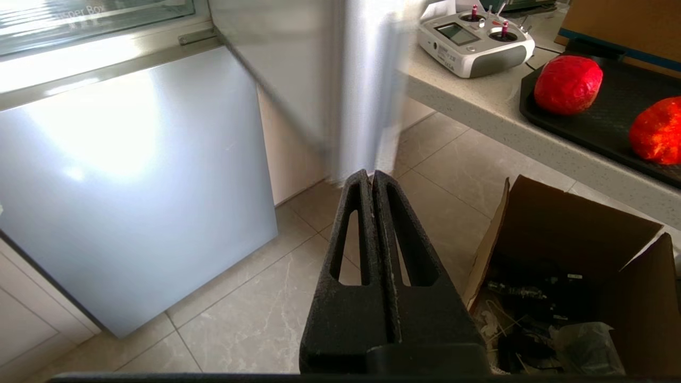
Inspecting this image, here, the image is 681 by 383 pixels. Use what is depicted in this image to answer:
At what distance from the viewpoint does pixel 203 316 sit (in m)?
1.139

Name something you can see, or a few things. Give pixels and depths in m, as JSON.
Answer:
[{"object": "black tray", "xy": [601, 128], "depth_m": 0.495}]

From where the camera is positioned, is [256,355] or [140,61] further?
[256,355]

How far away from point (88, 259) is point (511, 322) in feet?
4.117

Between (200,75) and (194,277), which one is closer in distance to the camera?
(200,75)

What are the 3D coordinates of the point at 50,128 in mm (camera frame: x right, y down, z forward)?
(-552, -122, 650)

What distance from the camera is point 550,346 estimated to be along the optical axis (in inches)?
41.57

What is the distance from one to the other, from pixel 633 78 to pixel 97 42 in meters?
0.998

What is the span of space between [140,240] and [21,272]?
256mm

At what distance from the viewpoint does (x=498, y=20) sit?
0.621 metres

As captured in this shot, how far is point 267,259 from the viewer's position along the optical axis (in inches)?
50.97

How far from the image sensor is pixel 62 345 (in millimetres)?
1015

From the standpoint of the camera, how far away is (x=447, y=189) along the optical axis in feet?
5.275

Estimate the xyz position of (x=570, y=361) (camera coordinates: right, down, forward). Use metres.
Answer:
(0.665, 0.492, 0.987)

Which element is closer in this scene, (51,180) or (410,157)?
(51,180)

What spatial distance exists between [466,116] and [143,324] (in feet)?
3.773

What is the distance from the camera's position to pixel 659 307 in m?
0.922

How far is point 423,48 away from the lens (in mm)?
645
